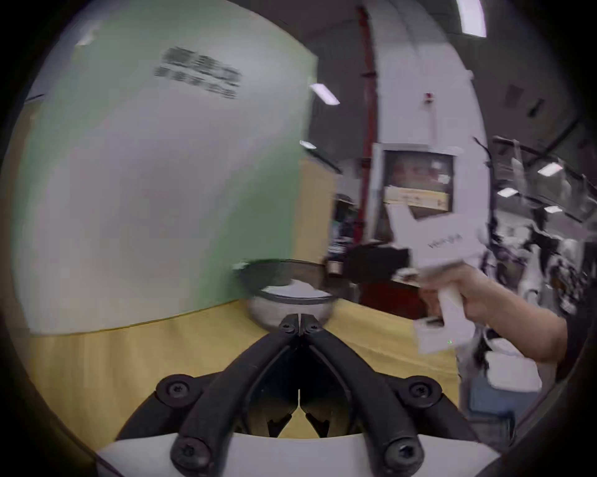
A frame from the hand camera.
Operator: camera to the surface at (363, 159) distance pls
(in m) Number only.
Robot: 1.502
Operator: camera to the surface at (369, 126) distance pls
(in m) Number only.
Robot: 1.407
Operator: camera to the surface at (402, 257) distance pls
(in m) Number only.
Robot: 0.181
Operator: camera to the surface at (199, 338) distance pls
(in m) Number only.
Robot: 0.374
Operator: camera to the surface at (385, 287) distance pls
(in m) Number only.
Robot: 1.180
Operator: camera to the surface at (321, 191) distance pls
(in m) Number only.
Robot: 1.081
